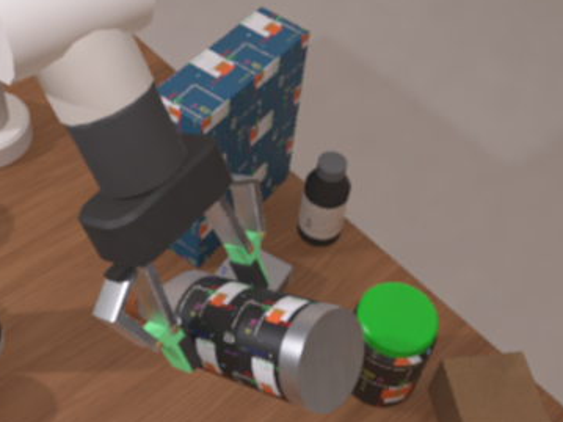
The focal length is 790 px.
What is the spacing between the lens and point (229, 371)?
1.698 feet

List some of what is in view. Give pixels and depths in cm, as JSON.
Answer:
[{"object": "box", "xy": [488, 407], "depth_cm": 70.0}]

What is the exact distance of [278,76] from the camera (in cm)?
74.8

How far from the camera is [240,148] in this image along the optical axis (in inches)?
29.96

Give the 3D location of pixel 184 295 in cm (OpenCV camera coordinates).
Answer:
(-6.7, 5.8, 55.0)

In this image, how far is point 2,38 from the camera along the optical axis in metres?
0.389

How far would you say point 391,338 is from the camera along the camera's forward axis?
2.224 feet

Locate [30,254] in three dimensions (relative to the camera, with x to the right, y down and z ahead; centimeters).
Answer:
(-26.2, 4.6, 82.2)

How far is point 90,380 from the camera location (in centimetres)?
74.2

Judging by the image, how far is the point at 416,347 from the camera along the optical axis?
67.5cm

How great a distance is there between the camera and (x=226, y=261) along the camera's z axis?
2.643ft
